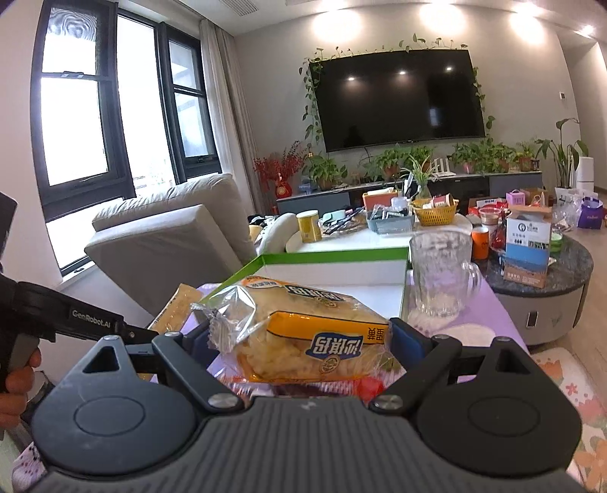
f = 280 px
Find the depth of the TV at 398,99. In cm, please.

The TV at 398,99 sits about 213.9 centimeters away.

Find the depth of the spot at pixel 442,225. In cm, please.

The spot at pixel 442,225 sits about 96.9 centimeters away.

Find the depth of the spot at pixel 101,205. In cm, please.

The spot at pixel 101,205 sits about 120.3 centimeters away.

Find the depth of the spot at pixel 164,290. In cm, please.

The spot at pixel 164,290 sits about 87.1 centimeters away.

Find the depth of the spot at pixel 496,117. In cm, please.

The spot at pixel 496,117 sits about 198.3 centimeters away.

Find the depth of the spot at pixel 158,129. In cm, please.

The spot at pixel 158,129 sits about 170.5 centimeters away.

